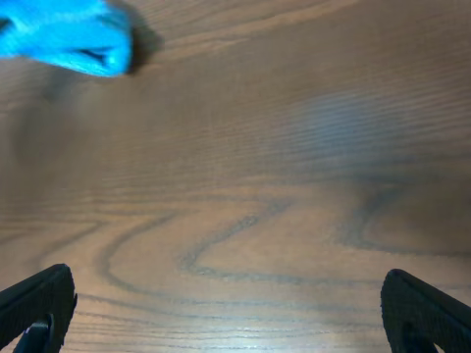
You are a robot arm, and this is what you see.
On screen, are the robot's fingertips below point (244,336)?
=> No.
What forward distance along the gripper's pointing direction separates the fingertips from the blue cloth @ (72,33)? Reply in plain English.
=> The fingertips would draw level with the blue cloth @ (72,33) after a forward move of 28.8cm.
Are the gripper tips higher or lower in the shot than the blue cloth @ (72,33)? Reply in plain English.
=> The gripper tips are lower in the shot.
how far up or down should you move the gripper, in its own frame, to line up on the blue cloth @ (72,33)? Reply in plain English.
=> The up/down offset of the blue cloth @ (72,33) from the tool axis, in the end effector's frame, is 6.9cm up.
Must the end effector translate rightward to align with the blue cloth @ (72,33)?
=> No
